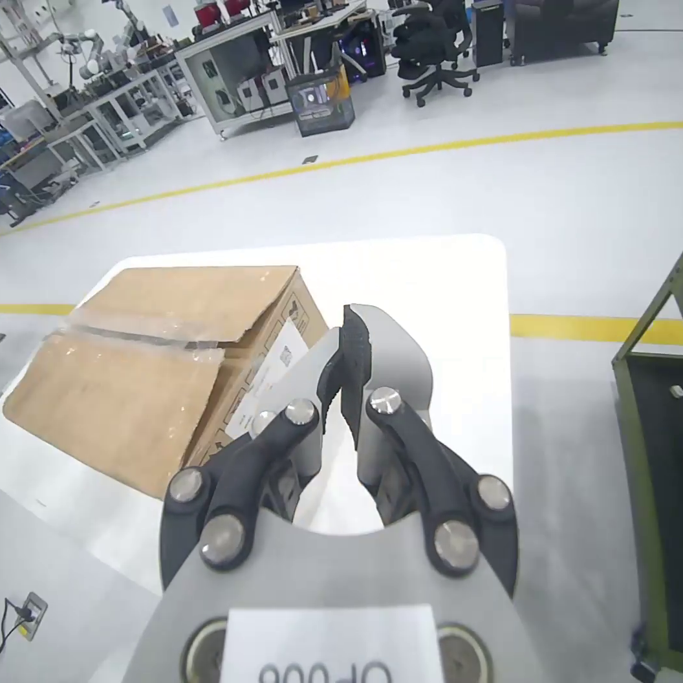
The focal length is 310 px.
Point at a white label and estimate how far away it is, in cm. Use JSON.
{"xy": [371, 643], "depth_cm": 4.3}
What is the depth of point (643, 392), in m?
0.731
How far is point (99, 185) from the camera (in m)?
3.599
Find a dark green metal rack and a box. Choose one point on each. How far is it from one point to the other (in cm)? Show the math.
Dark green metal rack: pixel (676, 501), depth ≈ 58.2 cm
Box: pixel (158, 370), depth ≈ 29.2 cm
Offset in the image plane ≈ 93.0 cm
Depth offset = 58.2 − 29.2 = 29.0 cm
Total distance = √(offset in the image plane² + depth offset²) = √(93.0² + 29.0²) = 97.4 cm
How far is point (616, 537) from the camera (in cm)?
67.3
